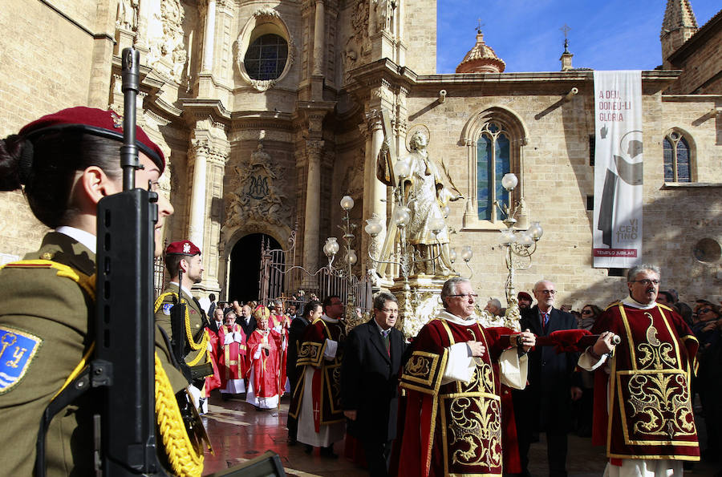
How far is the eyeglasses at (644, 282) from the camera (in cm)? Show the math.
Endpoints: (632, 281), (660, 281)
True size ≈ 23.9 cm
Apparent size = 660 - 632 = 28 px
Focal length ≈ 520 px
Distance = focal length * true size / apparent size = 520 * 23.9 / 28 = 443.9 cm
